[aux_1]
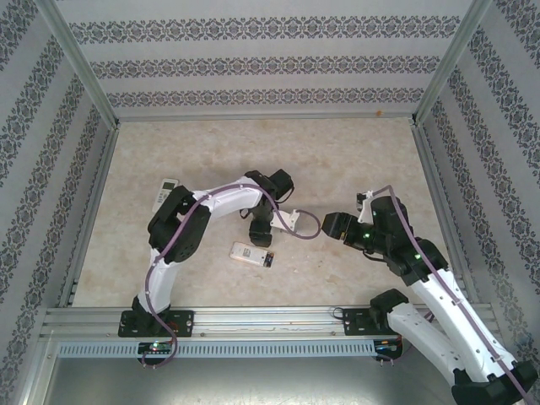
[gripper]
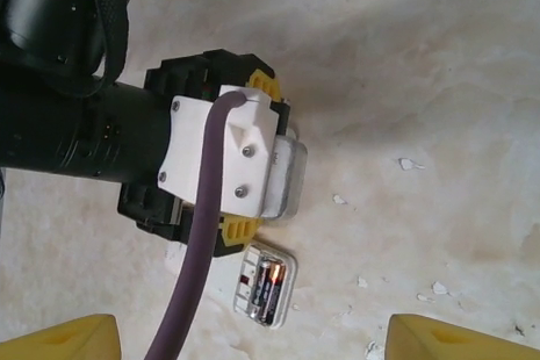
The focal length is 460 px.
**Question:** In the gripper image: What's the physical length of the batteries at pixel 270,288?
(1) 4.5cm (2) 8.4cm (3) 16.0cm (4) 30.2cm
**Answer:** (1) 4.5cm

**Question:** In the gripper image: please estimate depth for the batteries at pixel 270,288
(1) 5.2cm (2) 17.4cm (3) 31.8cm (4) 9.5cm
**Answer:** (3) 31.8cm

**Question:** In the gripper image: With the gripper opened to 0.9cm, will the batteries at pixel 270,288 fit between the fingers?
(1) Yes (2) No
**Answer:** (2) No

